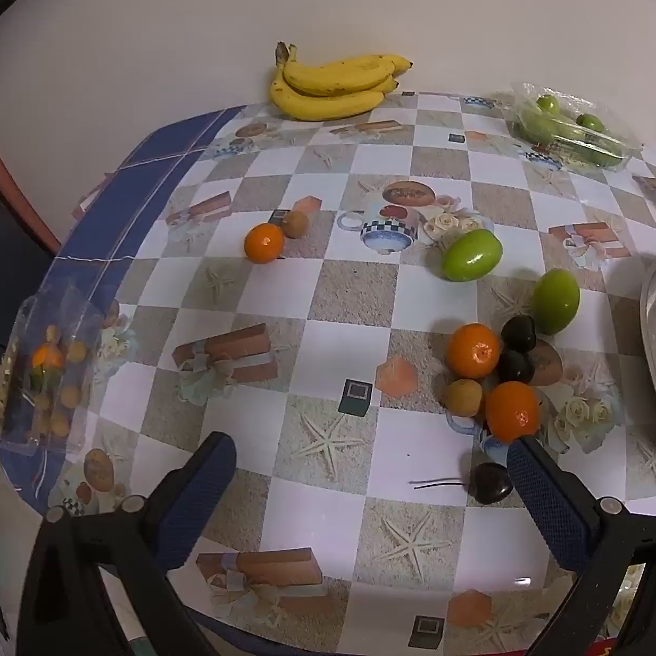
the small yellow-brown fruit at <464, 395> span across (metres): 0.024
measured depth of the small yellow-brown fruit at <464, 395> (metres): 0.203
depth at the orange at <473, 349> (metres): 0.207
